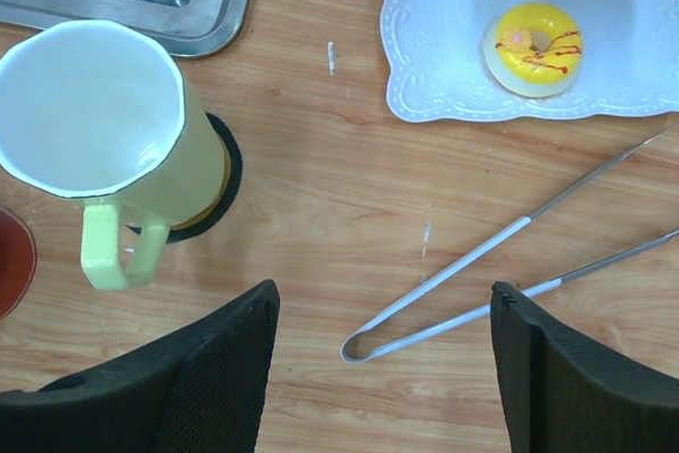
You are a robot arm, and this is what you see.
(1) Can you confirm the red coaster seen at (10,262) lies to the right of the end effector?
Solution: no
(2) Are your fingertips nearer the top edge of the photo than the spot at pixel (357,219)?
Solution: no
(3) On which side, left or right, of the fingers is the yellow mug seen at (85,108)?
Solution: left
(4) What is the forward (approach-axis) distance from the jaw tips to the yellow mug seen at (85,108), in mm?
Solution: 130 mm
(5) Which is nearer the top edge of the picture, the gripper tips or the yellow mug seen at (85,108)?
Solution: the yellow mug seen at (85,108)
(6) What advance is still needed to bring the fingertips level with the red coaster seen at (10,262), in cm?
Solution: 9.9 cm
